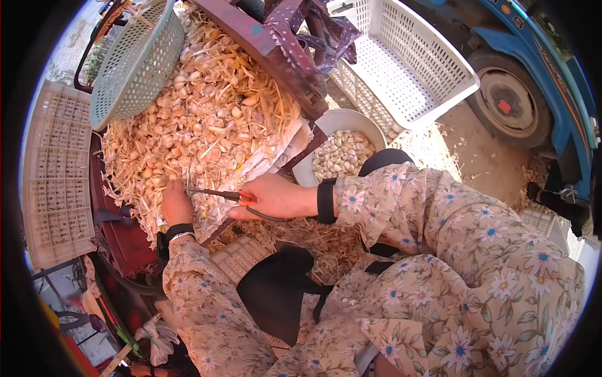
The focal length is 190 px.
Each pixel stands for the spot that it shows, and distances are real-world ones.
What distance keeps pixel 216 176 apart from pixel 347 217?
0.287m

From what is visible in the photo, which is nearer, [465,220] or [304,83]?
[465,220]

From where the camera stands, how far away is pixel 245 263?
1.983 ft

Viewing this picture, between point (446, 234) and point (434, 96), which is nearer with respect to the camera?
point (446, 234)

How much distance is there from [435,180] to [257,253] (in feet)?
2.203

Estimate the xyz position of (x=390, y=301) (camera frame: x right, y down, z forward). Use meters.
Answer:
(0.091, 0.128, 0.187)

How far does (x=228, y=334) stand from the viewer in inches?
7.52

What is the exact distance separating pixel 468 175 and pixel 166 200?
3.510 ft

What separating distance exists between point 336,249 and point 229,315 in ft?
1.747

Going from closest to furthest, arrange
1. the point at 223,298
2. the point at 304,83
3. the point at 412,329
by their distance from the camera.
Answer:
the point at 412,329 → the point at 304,83 → the point at 223,298

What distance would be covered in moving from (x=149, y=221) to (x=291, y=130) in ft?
1.409

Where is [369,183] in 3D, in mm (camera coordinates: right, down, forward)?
(77, -11, 252)

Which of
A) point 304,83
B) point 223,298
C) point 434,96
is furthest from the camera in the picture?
point 434,96

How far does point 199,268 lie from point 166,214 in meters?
0.158

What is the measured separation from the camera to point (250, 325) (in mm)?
243

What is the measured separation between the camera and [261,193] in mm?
274

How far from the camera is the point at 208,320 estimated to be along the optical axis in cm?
21.4

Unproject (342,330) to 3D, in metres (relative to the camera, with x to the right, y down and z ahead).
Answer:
(0.037, 0.169, 0.190)

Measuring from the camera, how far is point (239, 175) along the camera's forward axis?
0.364 m

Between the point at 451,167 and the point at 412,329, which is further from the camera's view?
the point at 451,167

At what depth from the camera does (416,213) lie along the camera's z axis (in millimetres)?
216

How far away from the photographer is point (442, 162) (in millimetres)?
673

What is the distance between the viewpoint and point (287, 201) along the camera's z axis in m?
0.268
